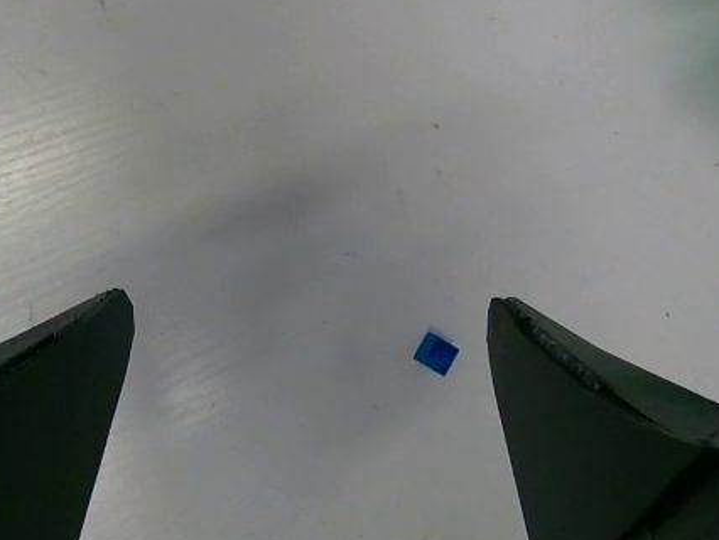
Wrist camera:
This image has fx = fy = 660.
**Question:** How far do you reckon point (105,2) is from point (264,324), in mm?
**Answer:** Approx. 158 millimetres

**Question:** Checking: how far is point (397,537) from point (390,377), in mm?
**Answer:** Approx. 83 millimetres

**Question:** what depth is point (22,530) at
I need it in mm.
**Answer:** Approx. 101 millimetres

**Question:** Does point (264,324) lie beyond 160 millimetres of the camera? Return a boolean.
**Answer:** True

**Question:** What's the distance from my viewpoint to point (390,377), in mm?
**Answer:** Approx. 334 millimetres

